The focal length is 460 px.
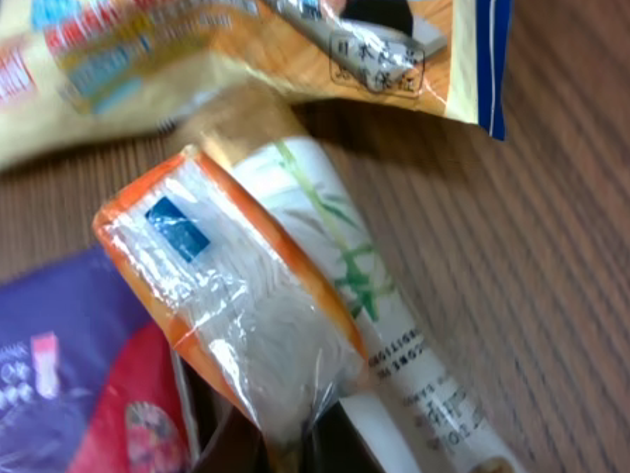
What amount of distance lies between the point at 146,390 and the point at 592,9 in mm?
223

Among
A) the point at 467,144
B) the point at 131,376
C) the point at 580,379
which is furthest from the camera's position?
the point at 467,144

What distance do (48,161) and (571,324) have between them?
0.226 m

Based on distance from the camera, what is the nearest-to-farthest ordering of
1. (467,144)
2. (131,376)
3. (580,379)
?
(131,376) → (580,379) → (467,144)

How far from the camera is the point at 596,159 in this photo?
17.9 cm

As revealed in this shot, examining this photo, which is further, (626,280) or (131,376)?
(626,280)

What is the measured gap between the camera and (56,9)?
158 millimetres

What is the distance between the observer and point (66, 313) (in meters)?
0.127

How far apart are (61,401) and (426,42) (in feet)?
0.466

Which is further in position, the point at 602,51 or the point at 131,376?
the point at 602,51

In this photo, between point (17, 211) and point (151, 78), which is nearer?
point (151, 78)

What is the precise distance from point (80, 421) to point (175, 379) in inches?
1.04

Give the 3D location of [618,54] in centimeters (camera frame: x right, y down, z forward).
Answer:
(12.1, -7.3, 18.8)

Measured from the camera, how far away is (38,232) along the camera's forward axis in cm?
19.4

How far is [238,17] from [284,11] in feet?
0.061

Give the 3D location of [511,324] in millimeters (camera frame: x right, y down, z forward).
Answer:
(70, 31, 168)

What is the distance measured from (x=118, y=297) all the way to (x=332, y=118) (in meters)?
0.112

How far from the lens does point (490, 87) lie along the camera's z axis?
13.7 centimetres

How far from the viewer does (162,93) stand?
17.4 cm

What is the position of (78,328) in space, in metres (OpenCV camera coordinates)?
(-0.068, 0.026, 0.126)

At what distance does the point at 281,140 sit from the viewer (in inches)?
5.32

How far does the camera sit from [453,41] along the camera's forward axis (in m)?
0.133

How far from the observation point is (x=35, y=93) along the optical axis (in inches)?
6.51
